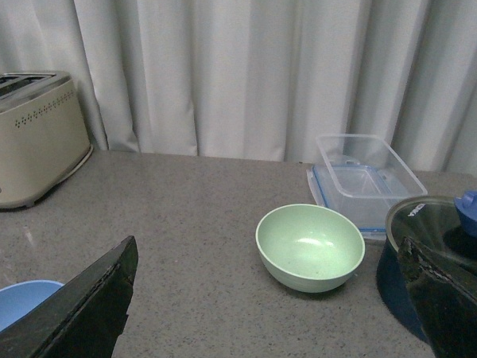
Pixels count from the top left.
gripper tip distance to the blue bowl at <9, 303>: 13.8 inches
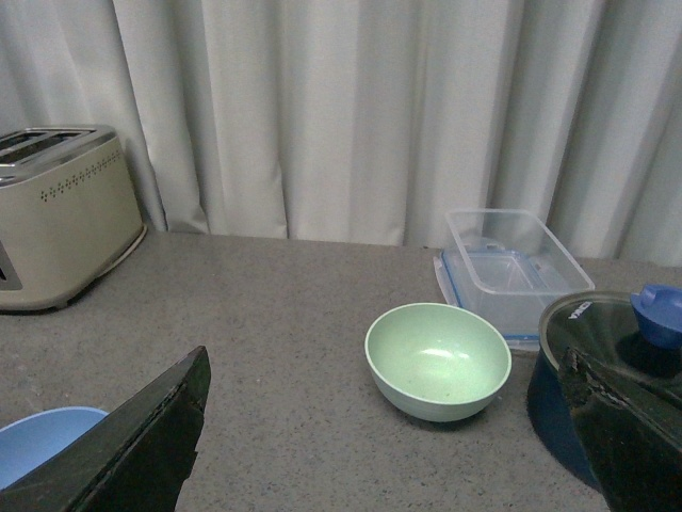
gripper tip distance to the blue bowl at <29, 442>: 14.0 inches
